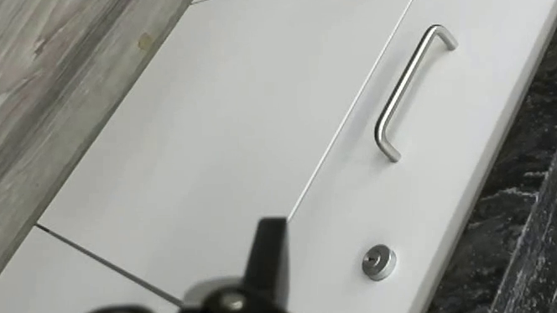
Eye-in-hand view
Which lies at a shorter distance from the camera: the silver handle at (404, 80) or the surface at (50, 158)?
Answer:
The silver handle at (404, 80)
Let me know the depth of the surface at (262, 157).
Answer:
53.3 centimetres
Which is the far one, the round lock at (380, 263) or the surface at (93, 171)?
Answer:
The surface at (93, 171)
